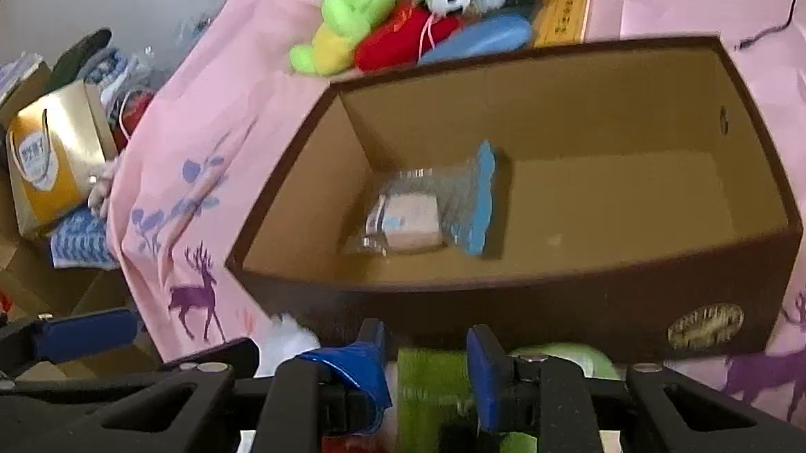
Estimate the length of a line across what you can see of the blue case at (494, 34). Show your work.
Actual size ~ 11.1 cm
Edge pixels: (439, 43), (532, 28)
Size in the image = sqrt((532 - 439)**2 + (43 - 28)**2) = 94 px
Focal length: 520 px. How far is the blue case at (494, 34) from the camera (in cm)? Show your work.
Depth = focal length * actual size / size in the image = 520 * 11.1 / 94 = 61.4 cm
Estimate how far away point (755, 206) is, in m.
0.273
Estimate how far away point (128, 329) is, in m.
0.203
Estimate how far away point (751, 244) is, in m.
0.194
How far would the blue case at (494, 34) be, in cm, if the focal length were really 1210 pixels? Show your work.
Depth = focal length * actual size / size in the image = 1210 * 11.1 / 94 = 142.9 cm
